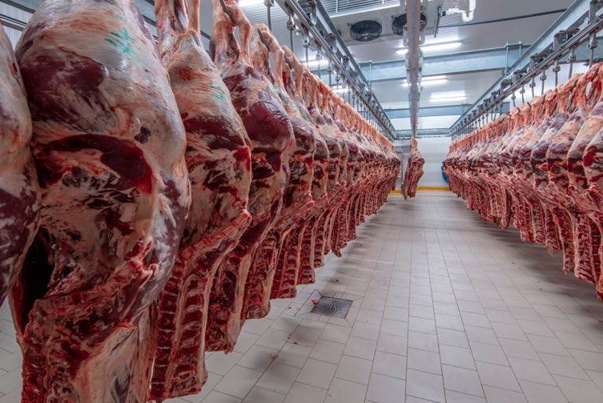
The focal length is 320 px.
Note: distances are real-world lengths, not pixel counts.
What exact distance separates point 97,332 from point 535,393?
2.44m

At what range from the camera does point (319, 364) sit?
241 centimetres

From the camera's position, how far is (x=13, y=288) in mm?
888

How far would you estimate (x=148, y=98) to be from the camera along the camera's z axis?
29.7 inches

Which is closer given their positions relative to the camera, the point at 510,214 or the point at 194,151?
the point at 194,151

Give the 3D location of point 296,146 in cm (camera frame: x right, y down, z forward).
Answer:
(-2, -30, 166)

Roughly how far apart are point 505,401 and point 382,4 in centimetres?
443

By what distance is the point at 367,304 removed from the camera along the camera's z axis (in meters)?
3.32

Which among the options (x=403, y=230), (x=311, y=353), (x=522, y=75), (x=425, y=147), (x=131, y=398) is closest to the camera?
(x=131, y=398)

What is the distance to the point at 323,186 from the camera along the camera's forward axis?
208cm

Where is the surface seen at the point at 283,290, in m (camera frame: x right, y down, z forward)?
(-0.11, 0.56, 2.18)

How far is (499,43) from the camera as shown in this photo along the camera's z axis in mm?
6408

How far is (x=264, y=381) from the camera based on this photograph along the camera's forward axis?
89.5 inches

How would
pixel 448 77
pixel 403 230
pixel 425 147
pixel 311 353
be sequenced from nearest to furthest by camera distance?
pixel 311 353 < pixel 403 230 < pixel 448 77 < pixel 425 147

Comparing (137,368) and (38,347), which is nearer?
(38,347)

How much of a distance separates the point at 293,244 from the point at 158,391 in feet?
3.78

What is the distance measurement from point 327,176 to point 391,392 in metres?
1.42

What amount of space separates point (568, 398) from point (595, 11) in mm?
3140

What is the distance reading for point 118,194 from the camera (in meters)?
0.76

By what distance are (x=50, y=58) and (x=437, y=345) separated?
2.85 metres

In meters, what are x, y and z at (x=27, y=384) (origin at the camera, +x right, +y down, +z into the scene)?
(-0.64, 0.42, 0.86)

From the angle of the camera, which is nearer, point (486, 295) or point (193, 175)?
point (193, 175)

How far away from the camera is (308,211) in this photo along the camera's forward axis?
186 cm
